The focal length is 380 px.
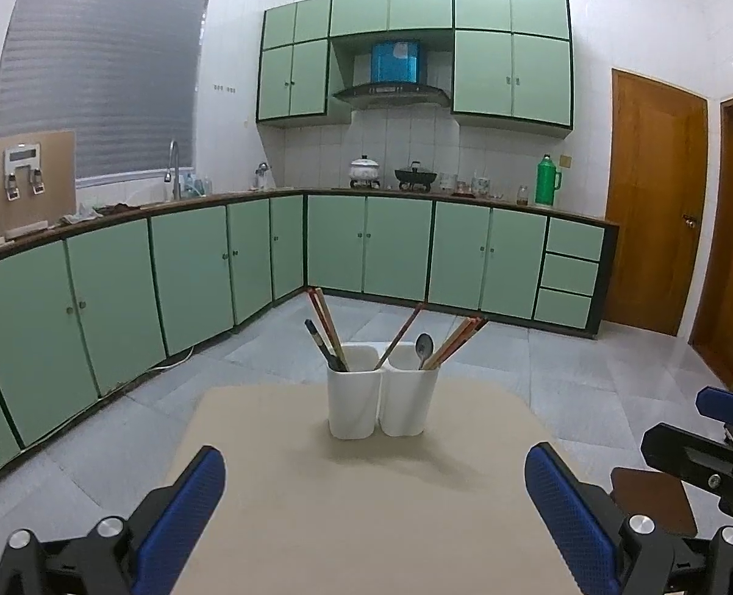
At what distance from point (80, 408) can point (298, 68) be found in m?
2.648

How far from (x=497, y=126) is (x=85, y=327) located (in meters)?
2.767

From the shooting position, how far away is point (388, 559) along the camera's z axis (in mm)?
318

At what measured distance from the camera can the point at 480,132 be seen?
255.1cm

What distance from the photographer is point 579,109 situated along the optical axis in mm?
2212

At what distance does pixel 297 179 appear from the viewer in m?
3.182

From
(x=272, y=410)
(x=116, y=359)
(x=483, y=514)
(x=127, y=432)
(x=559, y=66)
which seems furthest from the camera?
(x=559, y=66)

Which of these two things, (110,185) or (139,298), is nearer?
(139,298)

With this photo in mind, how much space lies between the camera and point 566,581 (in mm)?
267

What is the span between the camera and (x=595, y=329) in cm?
213.6

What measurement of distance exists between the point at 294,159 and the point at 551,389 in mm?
2739

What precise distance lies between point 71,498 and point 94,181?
1.567 metres

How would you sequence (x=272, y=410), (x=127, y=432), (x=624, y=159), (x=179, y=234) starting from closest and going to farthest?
(x=272, y=410) < (x=127, y=432) < (x=179, y=234) < (x=624, y=159)

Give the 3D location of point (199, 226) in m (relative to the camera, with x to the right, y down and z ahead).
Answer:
(-0.832, -0.373, 1.725)

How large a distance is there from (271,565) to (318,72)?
9.568 feet

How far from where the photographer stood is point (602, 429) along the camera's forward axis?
1273 mm

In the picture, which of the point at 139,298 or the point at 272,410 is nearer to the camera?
the point at 272,410

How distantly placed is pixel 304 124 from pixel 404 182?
3.453 ft

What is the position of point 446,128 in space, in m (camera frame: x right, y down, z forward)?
(0.599, -1.315, 2.634)

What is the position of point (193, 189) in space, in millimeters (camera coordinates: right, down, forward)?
(-1137, -742, 2222)

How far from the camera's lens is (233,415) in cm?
54.5

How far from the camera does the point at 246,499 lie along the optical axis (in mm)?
388

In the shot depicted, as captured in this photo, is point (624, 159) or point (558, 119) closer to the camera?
point (558, 119)
